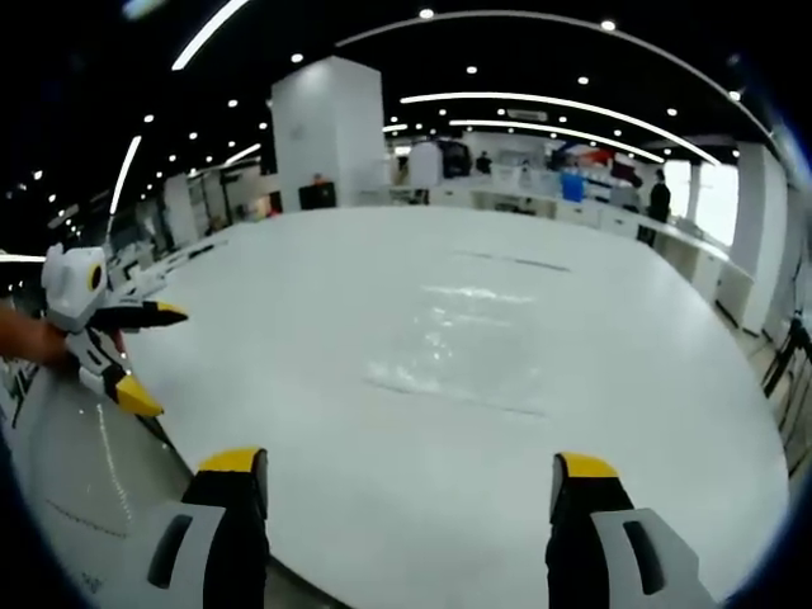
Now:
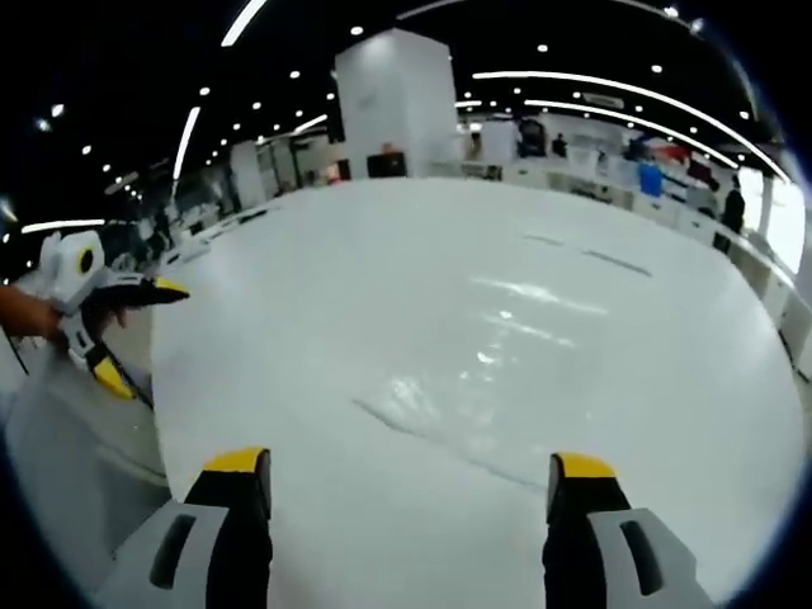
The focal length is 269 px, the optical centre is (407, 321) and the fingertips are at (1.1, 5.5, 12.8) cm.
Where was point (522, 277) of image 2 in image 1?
[461, 287]
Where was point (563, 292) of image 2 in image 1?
[502, 297]
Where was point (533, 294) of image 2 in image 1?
[475, 302]
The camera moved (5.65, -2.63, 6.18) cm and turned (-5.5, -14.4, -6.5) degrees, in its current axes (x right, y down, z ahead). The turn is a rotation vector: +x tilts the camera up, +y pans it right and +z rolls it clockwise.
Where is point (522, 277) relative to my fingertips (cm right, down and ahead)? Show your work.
Match in image 1: (461, 287)
Lens distortion: too large to triangulate
Depth ≈ 31.2 cm
Right of the camera ≈ 14.4 cm
Down from the camera ≈ -5.6 cm
Offset = (right, down, depth) - fingertips = (14.4, -5.6, 31.2) - (1.1, 5.5, 12.8) = (13.3, -11.1, 18.4) cm
If I closed now, would that point be between the fingertips? no
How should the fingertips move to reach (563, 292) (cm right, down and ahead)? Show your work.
Match in image 1: (502, 297)
Lens distortion: too large to triangulate
Depth ≈ 27.8 cm
Right of the camera ≈ 18.5 cm
Down from the camera ≈ -3.5 cm
Offset = (right, down, depth) - fingertips = (18.5, -3.5, 27.8) - (1.1, 5.5, 12.8) = (17.4, -9.0, 15.0) cm
If I closed now, would that point be between the fingertips? no
